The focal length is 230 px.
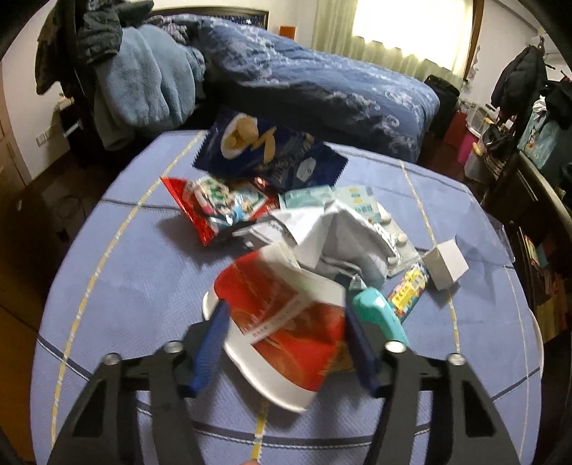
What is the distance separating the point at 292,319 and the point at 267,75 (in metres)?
0.61

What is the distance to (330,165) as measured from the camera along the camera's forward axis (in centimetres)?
21.8

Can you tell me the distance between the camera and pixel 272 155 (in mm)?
180

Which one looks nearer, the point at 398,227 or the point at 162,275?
the point at 162,275

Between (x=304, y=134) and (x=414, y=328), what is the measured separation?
7.34 inches

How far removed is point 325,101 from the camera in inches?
17.72

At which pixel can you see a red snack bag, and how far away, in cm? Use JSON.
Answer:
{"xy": [221, 209], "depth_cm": 16.5}

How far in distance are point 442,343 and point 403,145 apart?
16.07 inches

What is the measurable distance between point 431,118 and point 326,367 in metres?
0.88

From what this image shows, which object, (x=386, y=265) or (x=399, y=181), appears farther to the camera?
(x=399, y=181)

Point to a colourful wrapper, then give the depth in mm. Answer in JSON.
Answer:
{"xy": [410, 290], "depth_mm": 157}

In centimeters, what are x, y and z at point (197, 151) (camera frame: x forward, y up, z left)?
(27.1, 11.0, 11.8)

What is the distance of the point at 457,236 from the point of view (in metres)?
0.23

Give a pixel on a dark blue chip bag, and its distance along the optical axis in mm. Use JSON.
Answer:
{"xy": [272, 151], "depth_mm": 177}

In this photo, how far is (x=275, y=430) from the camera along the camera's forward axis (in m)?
0.09

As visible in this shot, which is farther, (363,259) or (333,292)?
(363,259)

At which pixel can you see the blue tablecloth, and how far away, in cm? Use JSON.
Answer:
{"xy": [122, 279], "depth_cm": 14.3}

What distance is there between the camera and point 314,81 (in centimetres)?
45.5

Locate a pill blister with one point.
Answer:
(393,242)

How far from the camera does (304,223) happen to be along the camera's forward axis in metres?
0.15

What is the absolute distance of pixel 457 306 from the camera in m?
0.16

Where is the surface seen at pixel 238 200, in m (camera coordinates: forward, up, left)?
(0.178, 0.026, 0.038)
